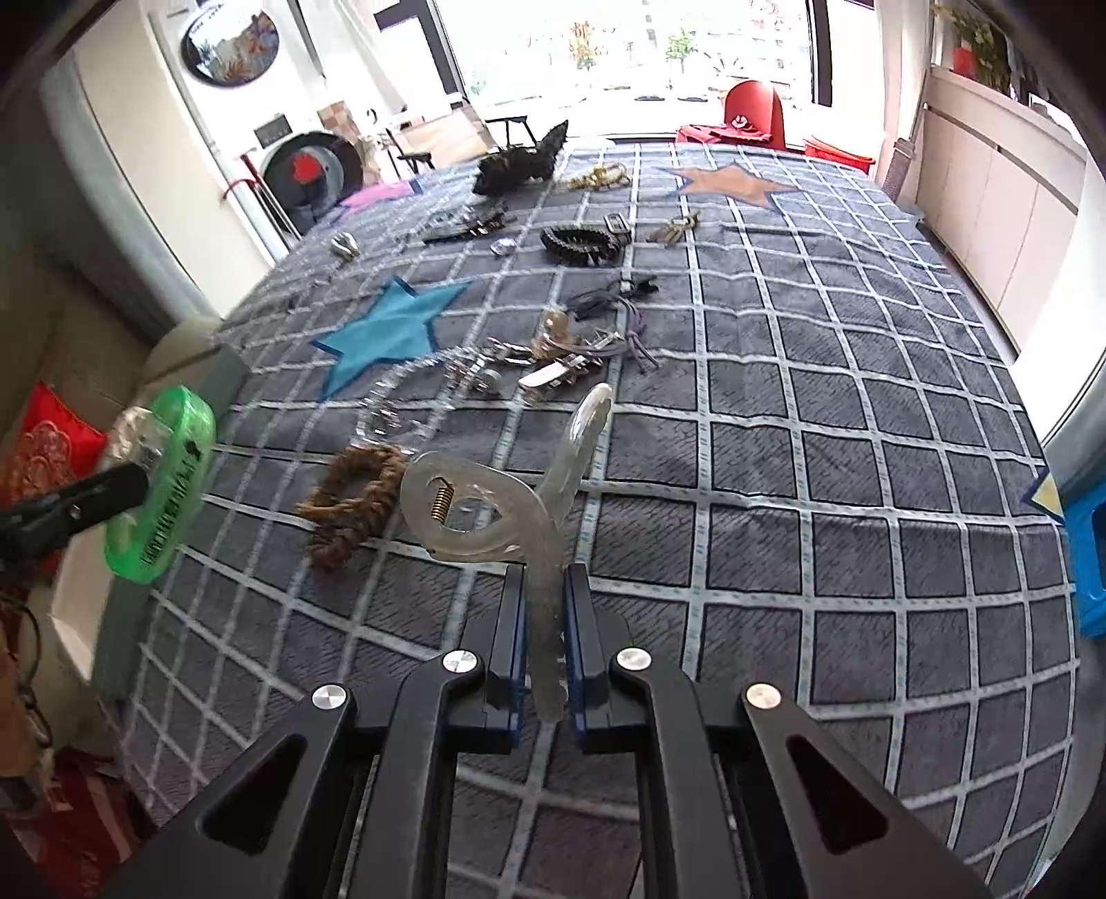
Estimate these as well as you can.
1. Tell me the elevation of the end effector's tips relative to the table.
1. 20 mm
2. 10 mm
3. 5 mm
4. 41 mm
1
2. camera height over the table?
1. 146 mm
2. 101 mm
1
